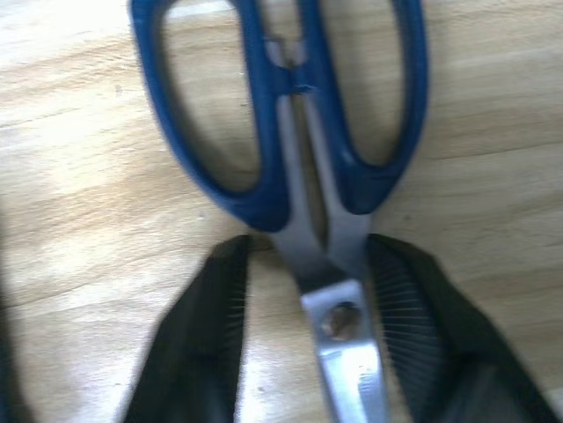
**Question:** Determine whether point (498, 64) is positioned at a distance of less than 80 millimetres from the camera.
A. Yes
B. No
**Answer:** B

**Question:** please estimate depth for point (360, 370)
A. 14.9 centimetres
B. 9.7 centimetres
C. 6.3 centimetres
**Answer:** B

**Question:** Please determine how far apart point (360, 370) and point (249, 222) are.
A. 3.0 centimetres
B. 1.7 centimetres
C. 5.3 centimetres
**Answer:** C

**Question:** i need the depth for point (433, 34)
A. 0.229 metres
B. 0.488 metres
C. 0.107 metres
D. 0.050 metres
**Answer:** C

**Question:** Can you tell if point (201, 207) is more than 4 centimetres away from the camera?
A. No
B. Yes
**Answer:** B

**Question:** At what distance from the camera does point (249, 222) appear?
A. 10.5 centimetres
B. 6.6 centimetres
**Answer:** A

